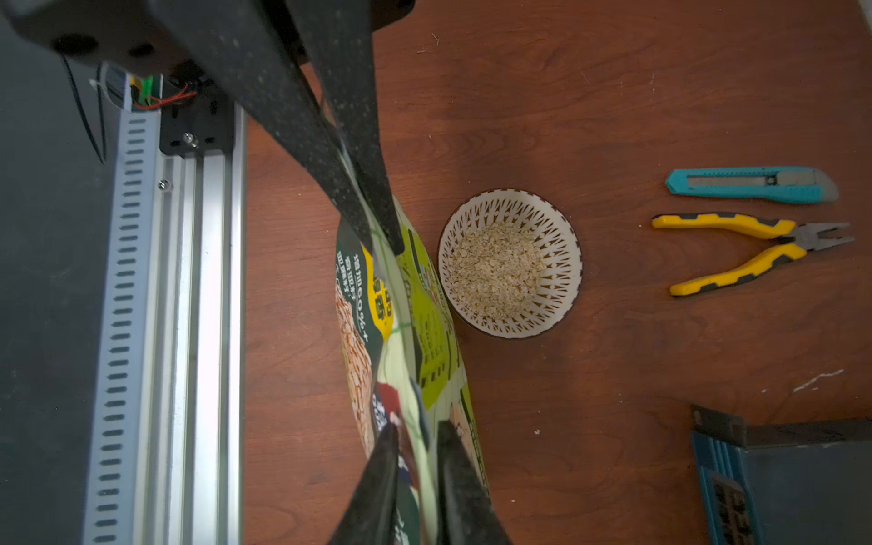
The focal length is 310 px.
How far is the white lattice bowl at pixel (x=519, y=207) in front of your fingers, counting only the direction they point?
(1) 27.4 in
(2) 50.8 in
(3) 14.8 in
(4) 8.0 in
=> 4
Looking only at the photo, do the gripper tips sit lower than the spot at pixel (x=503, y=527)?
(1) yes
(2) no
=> 2
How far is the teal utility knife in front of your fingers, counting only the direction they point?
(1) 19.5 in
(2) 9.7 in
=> 2
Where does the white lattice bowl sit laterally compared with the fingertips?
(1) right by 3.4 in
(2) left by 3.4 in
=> 1
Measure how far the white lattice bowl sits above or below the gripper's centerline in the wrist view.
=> up by 0.5 in
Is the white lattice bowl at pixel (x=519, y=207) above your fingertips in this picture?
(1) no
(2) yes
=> 2
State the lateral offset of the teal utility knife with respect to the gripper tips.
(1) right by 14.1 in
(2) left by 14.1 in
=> 1
